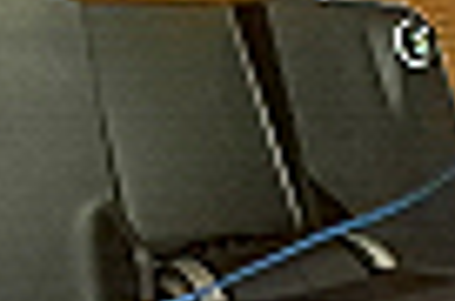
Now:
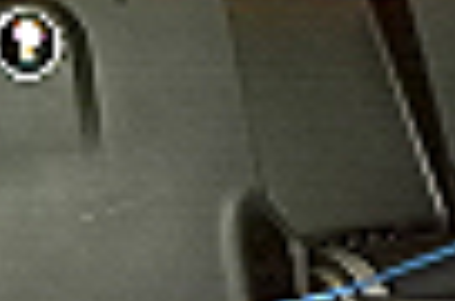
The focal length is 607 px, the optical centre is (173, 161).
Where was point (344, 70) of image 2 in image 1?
[206, 78]
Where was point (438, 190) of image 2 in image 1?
[293, 196]
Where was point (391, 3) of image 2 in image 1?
[252, 14]
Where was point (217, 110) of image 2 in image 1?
[69, 119]
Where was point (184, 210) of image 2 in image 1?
[31, 223]
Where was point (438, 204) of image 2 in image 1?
[293, 209]
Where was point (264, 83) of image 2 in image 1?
[124, 91]
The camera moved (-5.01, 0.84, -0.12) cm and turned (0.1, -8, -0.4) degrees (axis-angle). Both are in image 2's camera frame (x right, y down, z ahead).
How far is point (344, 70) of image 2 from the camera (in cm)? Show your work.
Same point in image 1: (206, 78)
Lens distortion: small
Without the rotation = (206, 78) rotated by (-0.1, 8, 0.4) degrees = (293, 78)
Disparity in x = 293 - 344 = -51 px
Pixels from centre = 293 - 173 = 120 px
Depth = (focal length × move right - pixels from centre × move ahead) / disparity = (607 × (-5.01) - 120 × (-0.12)) / (-51) = (-3041.07 - (-14.4)) / (-51) = -3026.67 / (-51) = 59.3 cm
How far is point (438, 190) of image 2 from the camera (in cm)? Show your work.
Same point in image 1: (293, 196)
Lens distortion: small
Without the rotation = (293, 196) rotated by (-0.1, 8, 0.4) degrees = (384, 200)
Disparity in x = 384 - 438 = -54 px
Pixels from centre = 384 - 173 = 211 px
Depth = (focal length × move right - pixels from centre × move ahead) / disparity = (607 × (-5.01) - 211 × (-0.12)) / (-54) = (-3041.07 - (-25.32)) / (-54) = -3015.75 / (-54) = 55.8 cm
